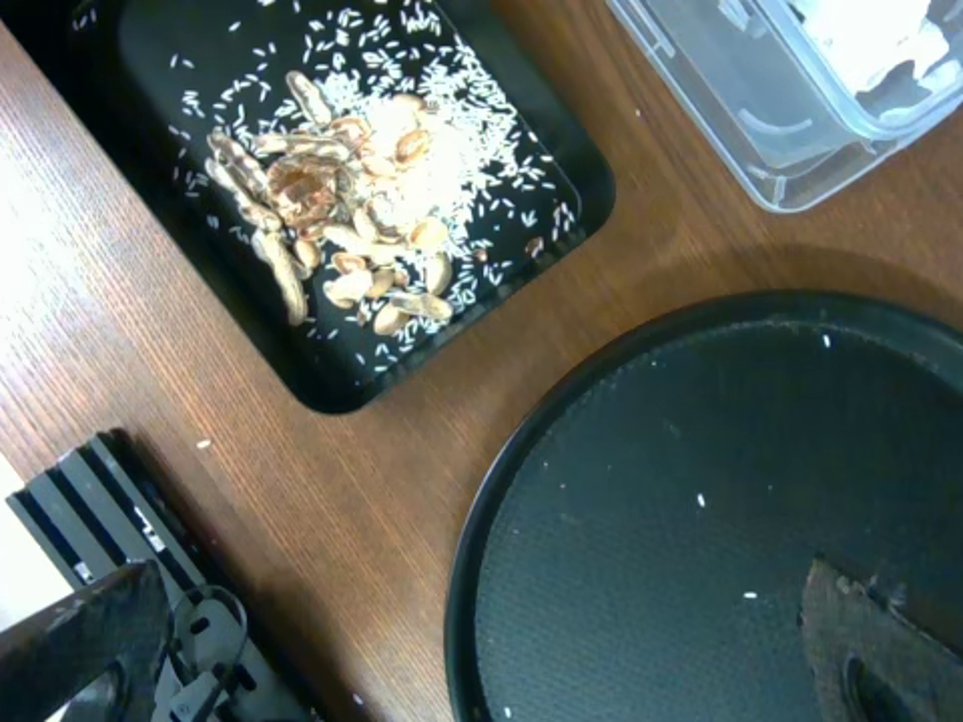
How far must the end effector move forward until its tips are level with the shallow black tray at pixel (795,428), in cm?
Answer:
23.6
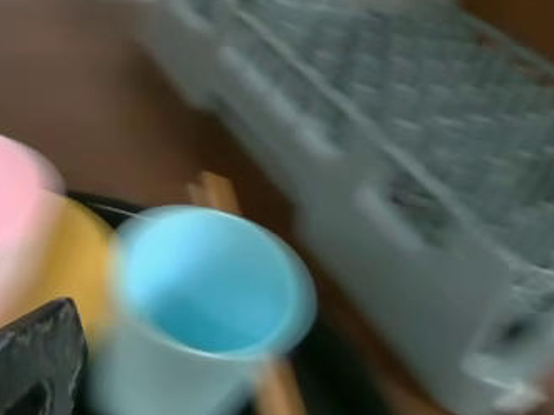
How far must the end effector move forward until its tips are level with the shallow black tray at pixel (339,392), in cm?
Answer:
13.0
